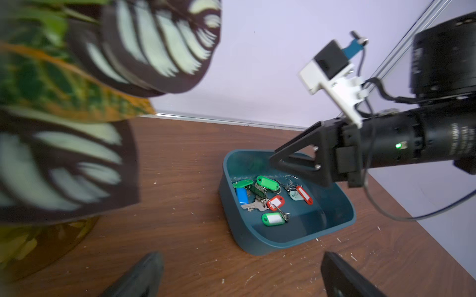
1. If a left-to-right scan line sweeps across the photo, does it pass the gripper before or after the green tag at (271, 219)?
Before.
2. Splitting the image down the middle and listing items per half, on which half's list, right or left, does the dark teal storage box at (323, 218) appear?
Right.
